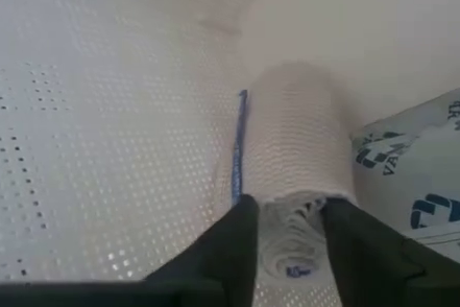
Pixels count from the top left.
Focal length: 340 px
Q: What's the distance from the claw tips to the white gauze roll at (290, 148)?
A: About 22 millimeters.
